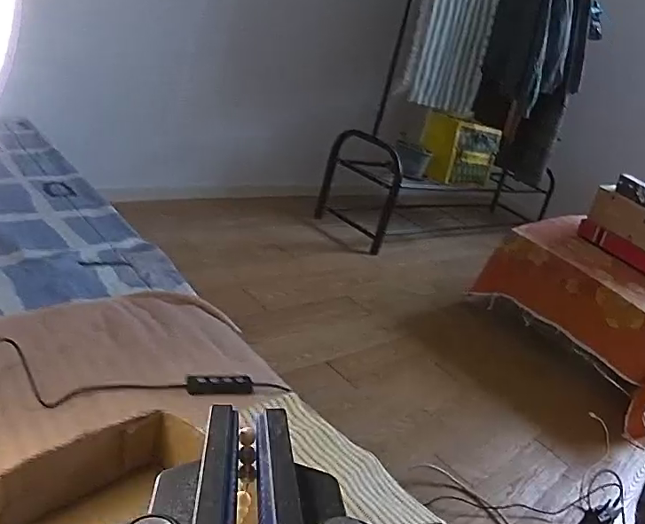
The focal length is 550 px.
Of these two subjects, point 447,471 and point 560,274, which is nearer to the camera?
point 447,471

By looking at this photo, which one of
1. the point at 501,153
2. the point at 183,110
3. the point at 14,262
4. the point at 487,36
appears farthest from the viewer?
the point at 501,153

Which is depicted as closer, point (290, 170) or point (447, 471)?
point (447, 471)

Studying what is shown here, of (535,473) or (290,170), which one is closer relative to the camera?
(535,473)

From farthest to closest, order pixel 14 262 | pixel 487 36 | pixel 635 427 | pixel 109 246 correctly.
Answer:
1. pixel 487 36
2. pixel 635 427
3. pixel 109 246
4. pixel 14 262

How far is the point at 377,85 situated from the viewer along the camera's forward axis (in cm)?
235.0

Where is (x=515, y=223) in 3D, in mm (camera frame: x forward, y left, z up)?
(2972, -1102, 220)

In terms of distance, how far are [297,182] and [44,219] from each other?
1549mm

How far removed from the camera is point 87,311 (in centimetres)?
60.1

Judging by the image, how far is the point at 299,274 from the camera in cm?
164.2

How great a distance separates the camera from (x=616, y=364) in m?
1.420

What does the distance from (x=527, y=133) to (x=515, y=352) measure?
126.3cm

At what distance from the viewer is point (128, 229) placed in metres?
0.875

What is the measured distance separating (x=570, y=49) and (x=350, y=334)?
1.724m

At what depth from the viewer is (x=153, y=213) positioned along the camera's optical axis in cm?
178.7

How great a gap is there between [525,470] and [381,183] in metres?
1.124

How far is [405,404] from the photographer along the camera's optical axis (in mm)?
1178

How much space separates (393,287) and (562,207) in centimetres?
180.2

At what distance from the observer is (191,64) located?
173.3 centimetres

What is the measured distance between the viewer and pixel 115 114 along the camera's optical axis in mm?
1637

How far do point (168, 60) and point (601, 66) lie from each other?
8.144ft

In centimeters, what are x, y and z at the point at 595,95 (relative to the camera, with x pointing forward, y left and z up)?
(282.8, -162.9, 97.2)

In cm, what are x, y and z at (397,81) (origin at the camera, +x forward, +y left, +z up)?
(186.1, -27.9, 63.8)
